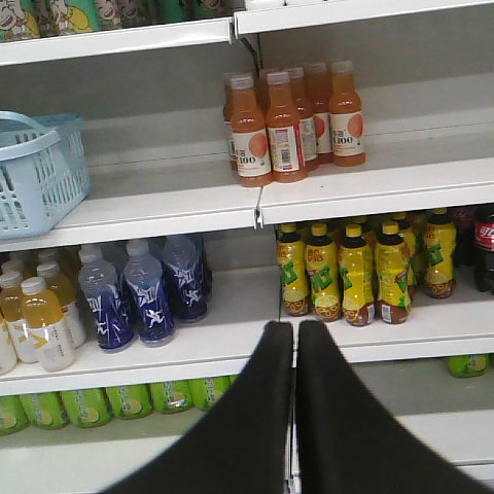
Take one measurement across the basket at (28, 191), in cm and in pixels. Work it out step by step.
Physical span: about 18.8 cm
Edges: (28, 117), (28, 236)
Apparent span = 236 - 117 = 119 px
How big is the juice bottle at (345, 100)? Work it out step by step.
Physical span: about 19.7 cm
Edges: (342, 60), (350, 165)
Apparent span = sqrt((350 - 342)^2 + (165 - 60)^2) = 105 px
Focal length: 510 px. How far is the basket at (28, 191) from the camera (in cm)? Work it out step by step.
Depth = focal length * physical span / apparent span = 510 * 18.8 / 119 = 80.6 cm
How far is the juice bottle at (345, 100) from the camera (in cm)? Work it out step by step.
Depth = focal length * physical span / apparent span = 510 * 19.7 / 105 = 95.7 cm
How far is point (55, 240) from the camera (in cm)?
86.7
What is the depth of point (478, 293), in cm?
106.9
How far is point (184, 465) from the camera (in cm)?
6.3
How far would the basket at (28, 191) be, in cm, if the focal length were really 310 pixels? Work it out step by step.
Depth = focal length * physical span / apparent span = 310 * 18.8 / 119 = 49.0 cm
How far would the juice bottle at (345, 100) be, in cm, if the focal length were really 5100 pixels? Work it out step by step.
Depth = focal length * physical span / apparent span = 5100 * 19.7 / 105 = 956.9 cm
